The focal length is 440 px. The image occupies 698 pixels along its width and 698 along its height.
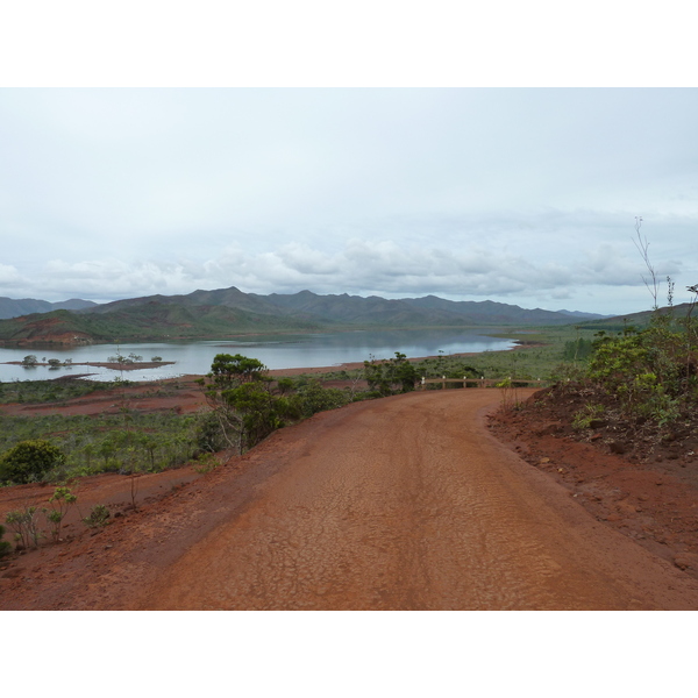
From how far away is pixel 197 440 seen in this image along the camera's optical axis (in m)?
13.0

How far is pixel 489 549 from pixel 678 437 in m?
4.00

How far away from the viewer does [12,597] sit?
150 inches

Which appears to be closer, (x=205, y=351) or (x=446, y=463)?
(x=446, y=463)

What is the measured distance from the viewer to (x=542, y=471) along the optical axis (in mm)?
6480

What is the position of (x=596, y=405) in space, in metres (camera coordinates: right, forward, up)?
(4.63, 8.15, -1.06)

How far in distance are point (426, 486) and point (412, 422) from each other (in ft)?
14.0

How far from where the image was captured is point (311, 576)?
145 inches

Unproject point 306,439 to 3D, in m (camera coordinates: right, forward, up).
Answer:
(-0.88, 9.03, -1.87)

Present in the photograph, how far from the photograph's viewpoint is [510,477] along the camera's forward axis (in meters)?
6.21

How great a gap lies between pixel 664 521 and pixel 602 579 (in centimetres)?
155

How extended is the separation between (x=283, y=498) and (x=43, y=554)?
2.91 meters

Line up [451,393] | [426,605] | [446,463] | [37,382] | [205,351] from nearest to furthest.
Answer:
1. [426,605]
2. [446,463]
3. [451,393]
4. [37,382]
5. [205,351]

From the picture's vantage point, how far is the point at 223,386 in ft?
41.7

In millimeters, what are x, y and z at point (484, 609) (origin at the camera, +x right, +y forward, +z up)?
(986, 3164, -1891)

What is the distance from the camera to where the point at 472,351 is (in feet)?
236

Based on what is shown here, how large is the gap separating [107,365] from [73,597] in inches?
2467

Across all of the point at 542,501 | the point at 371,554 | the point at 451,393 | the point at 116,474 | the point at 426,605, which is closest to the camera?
the point at 426,605

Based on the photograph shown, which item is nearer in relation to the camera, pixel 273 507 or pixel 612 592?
pixel 612 592

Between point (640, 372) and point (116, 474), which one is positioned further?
point (116, 474)

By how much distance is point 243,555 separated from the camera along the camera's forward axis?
4.14 metres

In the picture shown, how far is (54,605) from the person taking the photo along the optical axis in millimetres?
3539

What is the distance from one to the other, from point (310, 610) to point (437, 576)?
3.56 ft
